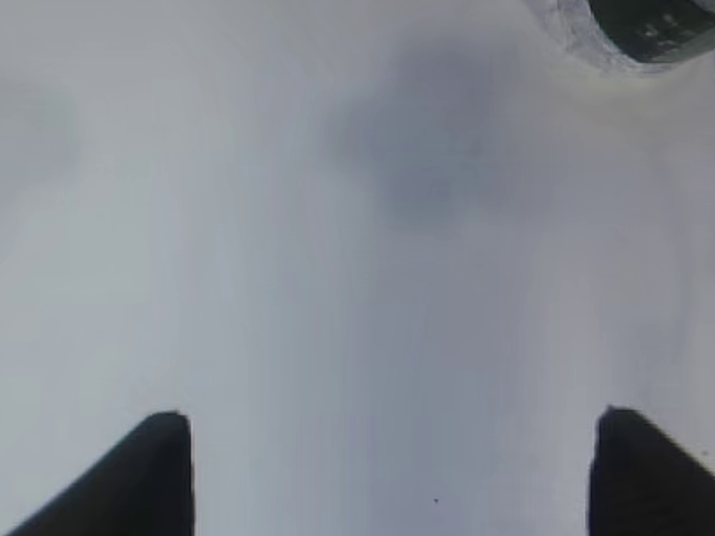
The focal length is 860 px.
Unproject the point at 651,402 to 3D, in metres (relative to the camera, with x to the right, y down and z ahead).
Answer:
(0.104, 0.047, 0.306)

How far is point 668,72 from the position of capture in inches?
12.31

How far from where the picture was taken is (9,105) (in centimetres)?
27.6

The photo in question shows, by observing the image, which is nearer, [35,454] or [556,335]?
[35,454]

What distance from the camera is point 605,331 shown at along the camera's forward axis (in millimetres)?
304

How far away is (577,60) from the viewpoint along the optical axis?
306mm

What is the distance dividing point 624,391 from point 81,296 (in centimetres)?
18.7

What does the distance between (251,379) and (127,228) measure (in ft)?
0.208

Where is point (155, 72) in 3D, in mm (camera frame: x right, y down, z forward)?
(-66, -64, 283)

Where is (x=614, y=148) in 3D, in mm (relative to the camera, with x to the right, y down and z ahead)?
(92, -43, 308)

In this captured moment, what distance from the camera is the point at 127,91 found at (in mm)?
282

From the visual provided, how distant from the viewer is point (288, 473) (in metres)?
0.285

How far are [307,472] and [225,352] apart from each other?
48 millimetres

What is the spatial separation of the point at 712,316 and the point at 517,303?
74 mm

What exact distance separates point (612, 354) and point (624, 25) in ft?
0.370

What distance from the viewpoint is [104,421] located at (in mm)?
277

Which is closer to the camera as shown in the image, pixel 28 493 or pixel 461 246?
pixel 28 493

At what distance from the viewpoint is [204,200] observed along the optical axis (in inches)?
11.20

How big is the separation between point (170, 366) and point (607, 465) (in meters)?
0.194

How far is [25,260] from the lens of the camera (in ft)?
0.904
